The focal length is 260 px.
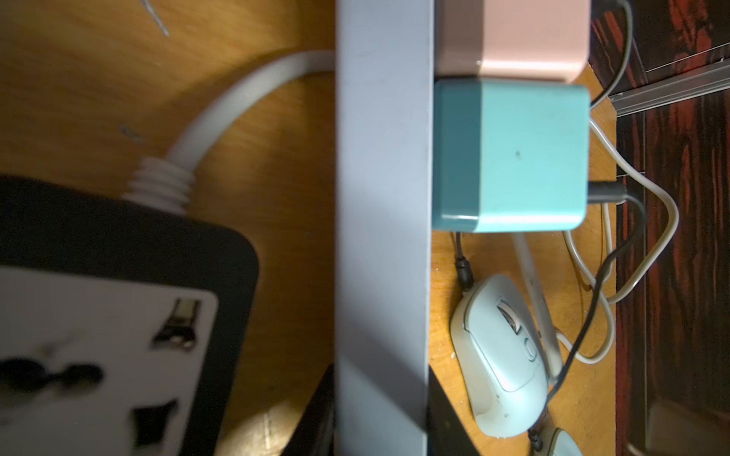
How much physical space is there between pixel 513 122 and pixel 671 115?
0.64 metres

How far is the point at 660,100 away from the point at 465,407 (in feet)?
2.02

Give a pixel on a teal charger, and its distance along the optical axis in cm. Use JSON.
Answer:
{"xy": [510, 158], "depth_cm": 7.0}

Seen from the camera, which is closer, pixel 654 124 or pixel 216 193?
pixel 216 193

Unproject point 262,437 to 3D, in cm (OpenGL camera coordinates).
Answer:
(-4.0, -6.9, -9.1)

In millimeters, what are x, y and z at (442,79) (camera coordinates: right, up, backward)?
(19, 39, -70)

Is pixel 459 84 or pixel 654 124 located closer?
pixel 459 84

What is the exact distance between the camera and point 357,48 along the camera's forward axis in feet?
0.20

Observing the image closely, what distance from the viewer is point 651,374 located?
0.45 meters

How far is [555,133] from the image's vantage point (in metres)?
0.07

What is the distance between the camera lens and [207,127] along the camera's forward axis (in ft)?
0.26

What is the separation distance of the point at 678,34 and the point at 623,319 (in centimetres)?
42.9

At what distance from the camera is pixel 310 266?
0.338 ft

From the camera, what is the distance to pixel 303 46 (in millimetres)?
101

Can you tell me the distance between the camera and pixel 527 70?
0.07 meters

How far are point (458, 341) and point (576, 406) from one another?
0.29 meters

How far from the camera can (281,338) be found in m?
0.10

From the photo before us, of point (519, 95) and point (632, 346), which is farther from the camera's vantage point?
point (632, 346)

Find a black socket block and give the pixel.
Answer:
(99, 315)
